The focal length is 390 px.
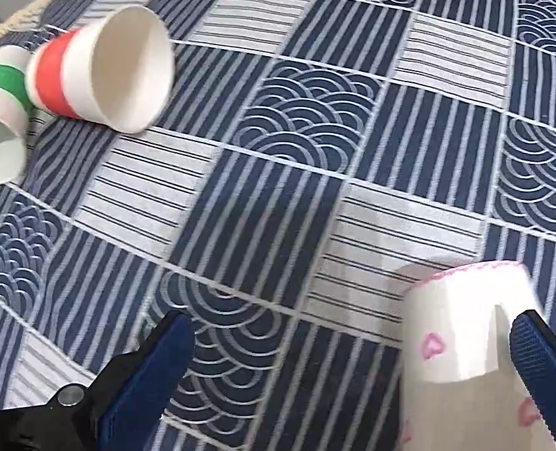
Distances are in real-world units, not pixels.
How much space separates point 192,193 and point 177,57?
113mm

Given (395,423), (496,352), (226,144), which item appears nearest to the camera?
(496,352)

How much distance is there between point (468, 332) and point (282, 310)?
0.091 meters

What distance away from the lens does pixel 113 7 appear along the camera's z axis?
303 millimetres

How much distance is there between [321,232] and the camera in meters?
0.193

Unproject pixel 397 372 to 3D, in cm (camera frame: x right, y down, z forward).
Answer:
(5.2, 6.8, 16.4)

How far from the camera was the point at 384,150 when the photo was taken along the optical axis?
0.667ft

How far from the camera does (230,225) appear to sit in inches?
7.99

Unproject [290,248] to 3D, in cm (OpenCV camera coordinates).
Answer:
(0.6, 1.1, 19.3)

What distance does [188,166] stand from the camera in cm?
22.1

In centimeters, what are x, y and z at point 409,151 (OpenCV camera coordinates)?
(7.0, -4.0, 20.0)

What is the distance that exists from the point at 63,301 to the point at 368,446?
0.181 m

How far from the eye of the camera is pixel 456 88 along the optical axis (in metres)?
0.211

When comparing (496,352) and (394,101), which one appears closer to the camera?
(496,352)

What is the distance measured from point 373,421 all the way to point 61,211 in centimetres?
21.6

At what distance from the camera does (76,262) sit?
21.2 centimetres

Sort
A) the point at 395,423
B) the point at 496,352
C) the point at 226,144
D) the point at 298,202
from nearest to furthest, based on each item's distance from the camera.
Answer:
the point at 496,352 < the point at 395,423 < the point at 298,202 < the point at 226,144

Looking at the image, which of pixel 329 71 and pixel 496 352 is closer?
pixel 496 352

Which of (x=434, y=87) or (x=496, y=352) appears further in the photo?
(x=434, y=87)

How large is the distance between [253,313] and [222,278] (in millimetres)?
24

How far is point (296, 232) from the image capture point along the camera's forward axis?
0.195m

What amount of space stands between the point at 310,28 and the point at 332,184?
0.123 meters

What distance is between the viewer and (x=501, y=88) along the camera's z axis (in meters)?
0.206
